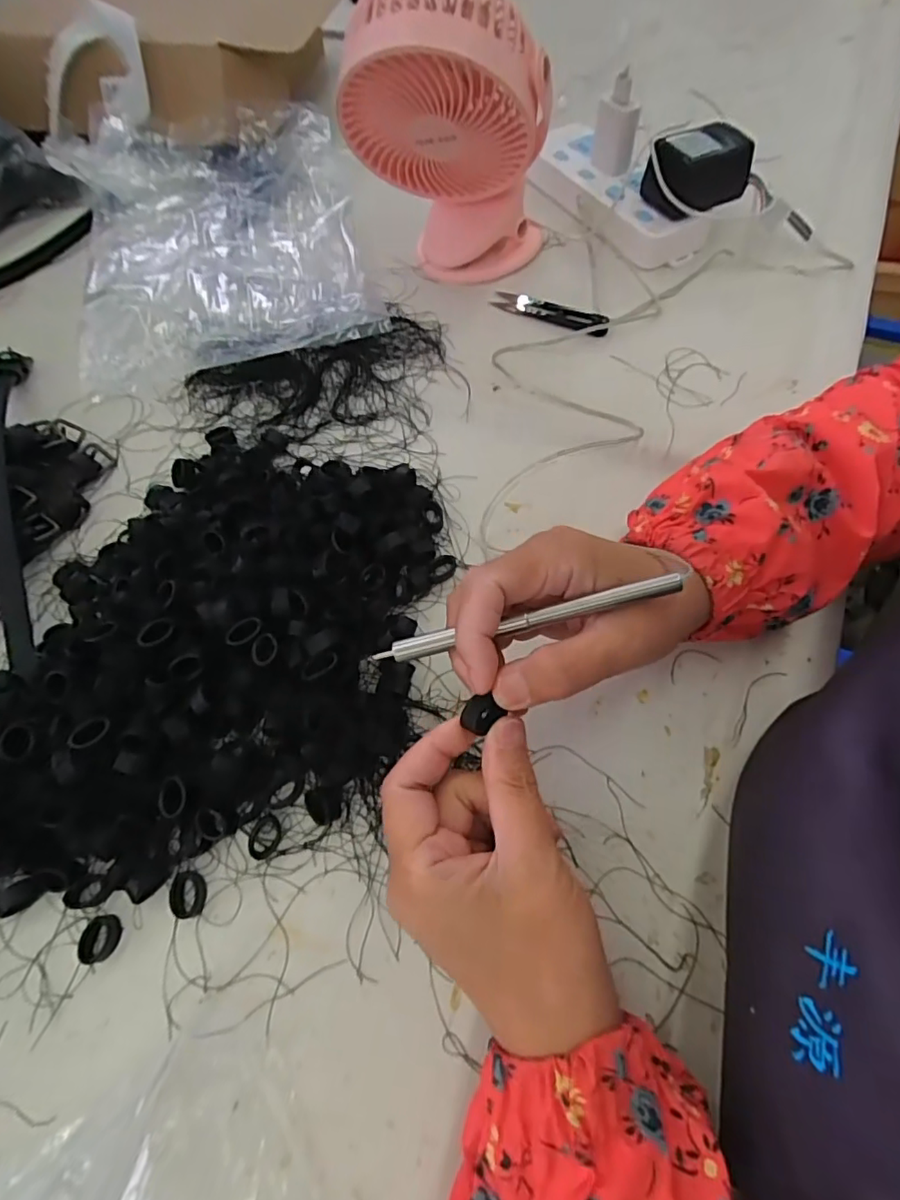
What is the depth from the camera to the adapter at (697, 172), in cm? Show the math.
Edge pixels: (643, 172), (751, 171)
True size parallel to the image plane ≈ 8.9 cm
Size in the image = √((751 - 643)² + (172 - 171)²) = 108 px
Focal length ≈ 550 px
Distance = focal length × true size / size in the image = 550 × 8.9 / 108 = 45.3 cm
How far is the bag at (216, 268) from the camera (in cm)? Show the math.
Edge pixels: (84, 384), (383, 300)
True size parallel to the image plane ≈ 27.8 cm
Size in the image = √((383 - 84)² + (384 - 300)²) = 311 px
Distance = focal length × true size / size in the image = 550 × 27.8 / 311 = 49.2 cm
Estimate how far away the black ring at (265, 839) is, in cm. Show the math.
Edge pixels: (272, 813), (255, 859)
True size parallel to the image plane ≈ 2.6 cm
Size in the image = √((272 - 255)² + (859 - 813)²) = 49 px
Distance = focal length × true size / size in the image = 550 × 2.6 / 49 = 29.2 cm
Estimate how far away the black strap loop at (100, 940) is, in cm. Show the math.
Edge pixels: (112, 914), (87, 965)
True size parallel to the image plane ≈ 2.8 cm
Size in the image = √((112 - 87)² + (965 - 914)²) = 57 px
Distance = focal length × true size / size in the image = 550 × 2.8 / 57 = 27.0 cm
